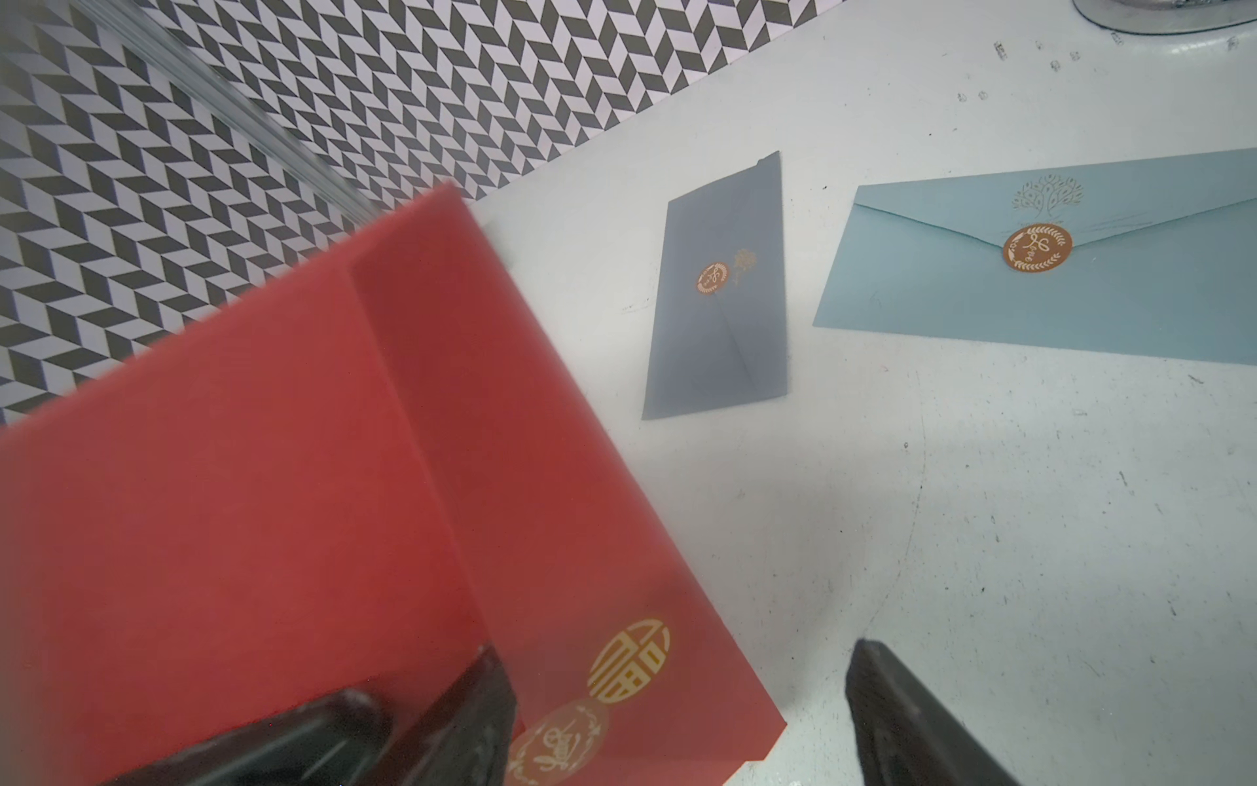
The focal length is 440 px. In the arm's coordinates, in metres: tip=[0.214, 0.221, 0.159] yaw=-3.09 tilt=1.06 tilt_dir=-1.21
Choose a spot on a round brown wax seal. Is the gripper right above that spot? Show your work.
Round brown wax seal: pixel (1036, 249)
Where the gripper would land: (812, 670)
Offset right in the image ≈ 0.149 m
Offset up in the image ≈ 0.185 m
Image right, in the arm's axes = (cos(yaw), sin(yaw)) = (cos(-3.09), sin(-3.09)) = (-0.999, -0.052)
Image up, in the arm's axes = (-sin(yaw), cos(yaw)) = (0.052, -0.999)
Move = offset right · image right + offset up · image up = 0.149 · (-0.999, -0.052) + 0.185 · (0.052, -0.999) = (-0.139, -0.193) m
New position = tip + move = (0.214, 0.221) + (-0.139, -0.193) = (0.075, 0.028) m
Length of the move = √((-0.139)² + (-0.193)²) = 0.238 m
Lined up (within 0.02 m)? 0.238 ≥ 0.02, so no
